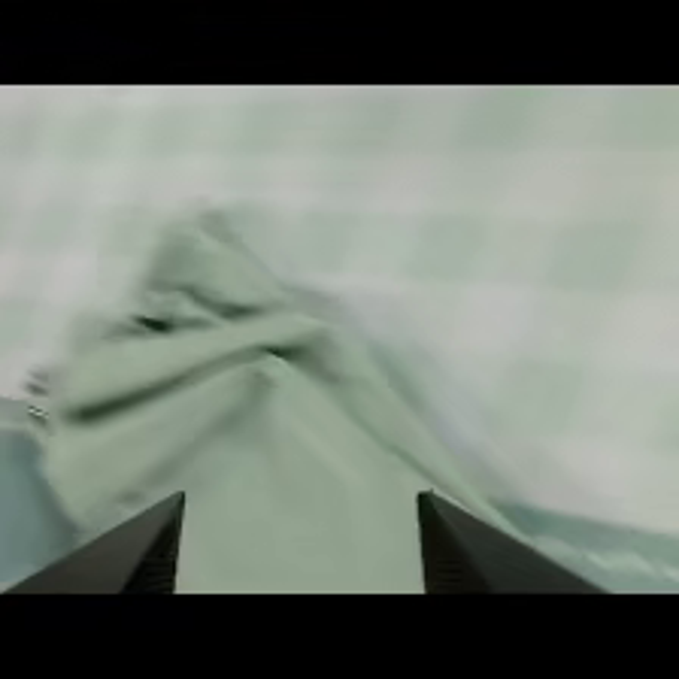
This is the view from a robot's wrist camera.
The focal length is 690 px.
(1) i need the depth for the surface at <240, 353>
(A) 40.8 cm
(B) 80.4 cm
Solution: (A) 40.8 cm
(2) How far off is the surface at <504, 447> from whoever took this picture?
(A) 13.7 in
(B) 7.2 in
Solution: (A) 13.7 in
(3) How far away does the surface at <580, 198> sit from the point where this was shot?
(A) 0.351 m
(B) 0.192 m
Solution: (A) 0.351 m
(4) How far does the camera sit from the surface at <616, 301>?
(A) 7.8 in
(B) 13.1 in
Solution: (B) 13.1 in
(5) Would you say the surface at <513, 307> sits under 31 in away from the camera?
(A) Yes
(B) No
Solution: (A) Yes
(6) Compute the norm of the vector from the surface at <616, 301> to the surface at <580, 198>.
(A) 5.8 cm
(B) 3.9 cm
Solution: (A) 5.8 cm
